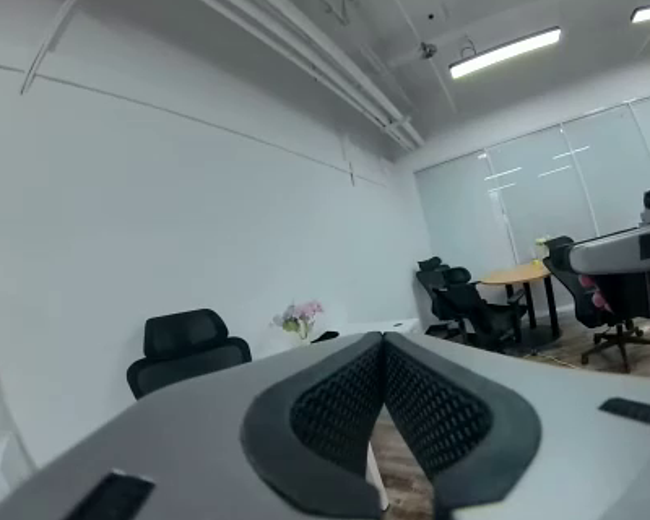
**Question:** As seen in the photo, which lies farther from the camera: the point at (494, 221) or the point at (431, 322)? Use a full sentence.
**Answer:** Of the two, the point at (494, 221) and the point at (431, 322), the farther is the point at (431, 322).

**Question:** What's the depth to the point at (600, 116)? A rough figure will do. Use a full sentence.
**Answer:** The distance between the camera and the point at (600, 116) comes out to 147 centimeters.

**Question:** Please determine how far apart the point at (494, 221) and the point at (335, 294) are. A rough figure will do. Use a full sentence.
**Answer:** A straight line from the point at (494, 221) to the point at (335, 294) would be 230 centimeters long.

